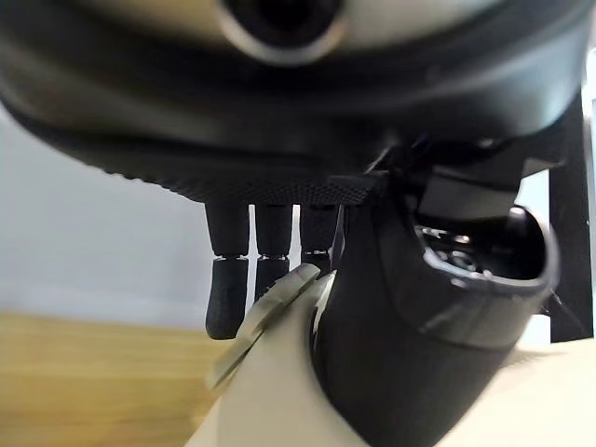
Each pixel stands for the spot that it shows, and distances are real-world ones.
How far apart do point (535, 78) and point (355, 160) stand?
32 mm

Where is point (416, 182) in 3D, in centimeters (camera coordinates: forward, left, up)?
(6.3, -2.3, 1.2)

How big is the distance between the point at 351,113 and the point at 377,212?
26 millimetres

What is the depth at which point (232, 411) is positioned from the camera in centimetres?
8.0

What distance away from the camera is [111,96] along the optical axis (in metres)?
0.04

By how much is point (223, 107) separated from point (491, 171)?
0.06 m

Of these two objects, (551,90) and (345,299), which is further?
(345,299)

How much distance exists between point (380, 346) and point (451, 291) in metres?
0.02

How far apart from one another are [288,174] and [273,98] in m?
0.02

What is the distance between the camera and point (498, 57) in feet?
0.14

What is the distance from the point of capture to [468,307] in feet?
0.19

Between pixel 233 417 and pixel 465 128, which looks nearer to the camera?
pixel 465 128

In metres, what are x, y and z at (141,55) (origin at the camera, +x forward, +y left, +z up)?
(0.042, 0.025, 0.026)

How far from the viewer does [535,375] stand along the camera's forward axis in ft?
0.61

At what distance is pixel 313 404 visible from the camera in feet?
0.25

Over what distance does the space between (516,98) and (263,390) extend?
0.09m

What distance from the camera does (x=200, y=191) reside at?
0.08m

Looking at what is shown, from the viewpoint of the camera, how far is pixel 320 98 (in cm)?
4.7

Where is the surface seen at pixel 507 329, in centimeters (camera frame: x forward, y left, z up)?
(6.1, -4.3, -2.0)

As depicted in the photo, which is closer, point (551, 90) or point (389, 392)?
point (551, 90)

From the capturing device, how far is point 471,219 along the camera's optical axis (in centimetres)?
6.5
